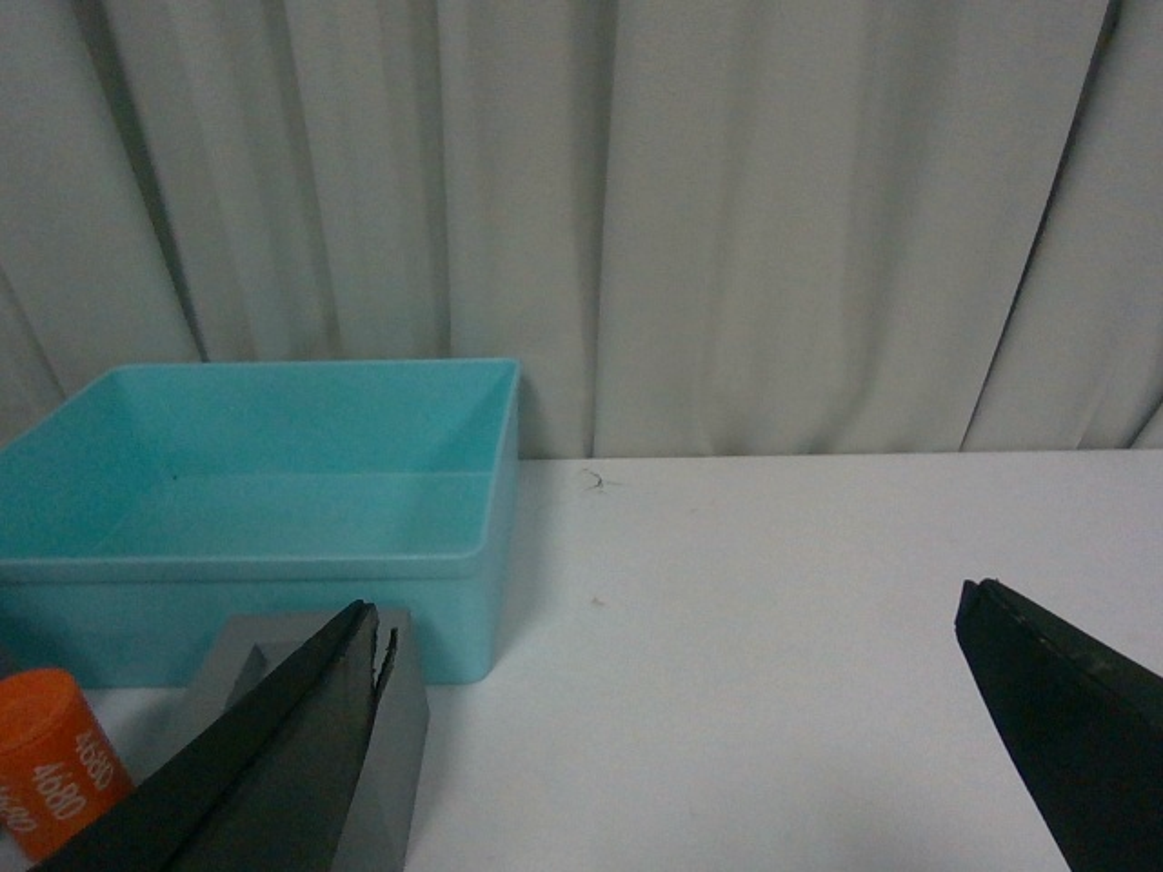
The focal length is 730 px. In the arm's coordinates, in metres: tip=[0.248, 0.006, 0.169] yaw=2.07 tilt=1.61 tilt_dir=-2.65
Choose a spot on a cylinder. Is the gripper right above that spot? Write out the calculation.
Cylinder: pixel (57, 756)
Where the gripper would land: below the image
Error right in the image ~ -0.234 m
Error up in the image ~ 0.129 m
Image right, in the arm's axes = (cos(yaw), sin(yaw)) = (cos(2.07), sin(2.07)) = (-0.479, 0.878)
Image up, in the arm's axes = (-sin(yaw), cos(yaw)) = (-0.878, -0.479)
Move = error right * image right + error up * image up = -0.234 * (-0.479, 0.878) + 0.129 * (-0.878, -0.479) = (-0.001, -0.267) m
Target = tip + move = (0.248, 0.006) + (-0.001, -0.267) = (0.247, -0.261) m
Length of the move = sqrt((-0.001)**2 + (-0.267)**2) = 0.267 m
Lined up (within 0.02 m)? 0.267 >= 0.02, so no
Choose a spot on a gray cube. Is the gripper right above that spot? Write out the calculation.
Gray cube: pixel (397, 727)
Where the gripper would land: below the image
Error right in the image ~ -0.094 m
Error up in the image ~ 0.147 m
Image right, in the arm's axes = (cos(yaw), sin(yaw)) = (cos(2.07), sin(2.07)) = (-0.479, 0.878)
Image up, in the arm's axes = (-sin(yaw), cos(yaw)) = (-0.878, -0.479)
Move = error right * image right + error up * image up = -0.094 * (-0.479, 0.878) + 0.147 * (-0.878, -0.479) = (-0.084, -0.153) m
Target = tip + move = (0.248, 0.006) + (-0.084, -0.153) = (0.164, -0.147) m
Length of the move = sqrt((-0.084)**2 + (-0.153)**2) = 0.175 m
Lined up (within 0.02 m)? 0.175 >= 0.02, so no
